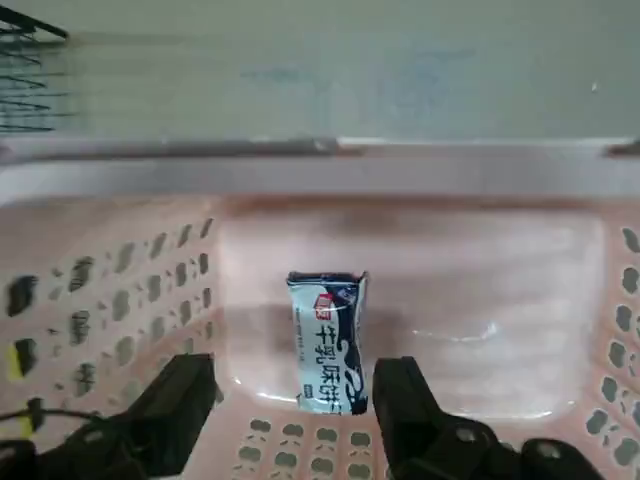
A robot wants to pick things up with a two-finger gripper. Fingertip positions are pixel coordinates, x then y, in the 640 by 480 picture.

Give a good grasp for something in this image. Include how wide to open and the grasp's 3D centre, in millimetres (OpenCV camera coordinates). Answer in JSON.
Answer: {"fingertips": [[283, 337], [379, 338]], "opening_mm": 63, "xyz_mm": [5, 61, 252]}

